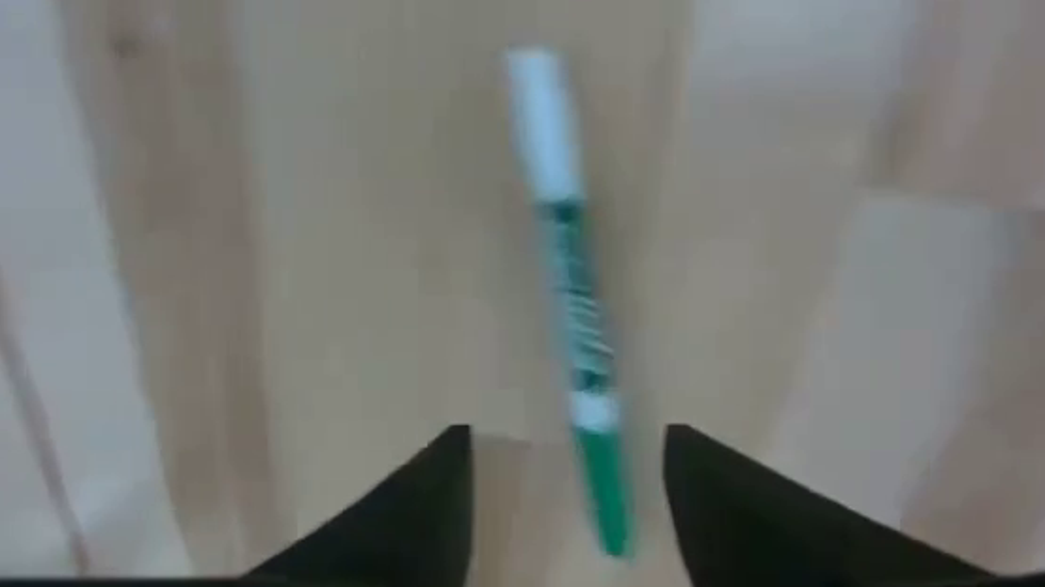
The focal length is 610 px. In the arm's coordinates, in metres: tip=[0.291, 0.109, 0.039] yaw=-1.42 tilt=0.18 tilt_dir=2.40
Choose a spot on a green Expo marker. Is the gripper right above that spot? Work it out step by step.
Green Expo marker: at (543, 117)
Where the gripper would land: (579, 327)
Offset right in the image ≈ -0.010 m
Offset up in the image ≈ 0.049 m
Image right, in the arm's axes = (cos(yaw), sin(yaw)) = (cos(-1.42), sin(-1.42)) = (0.150, -0.989)
Image up, in the arm's axes = (-sin(yaw), cos(yaw)) = (0.989, 0.150)
Move = offset right * image right + offset up * image up = -0.010 * (0.150, -0.989) + 0.049 * (0.989, 0.150) = (0.047, 0.017) m
Goal = tip + move = (0.291, 0.109) + (0.047, 0.017) = (0.338, 0.126) m
Distance to move = sqrt(0.047^2 + 0.017^2) = 0.050 m
Lined up (within 0.02 m)? 0.050 >= 0.02, so no
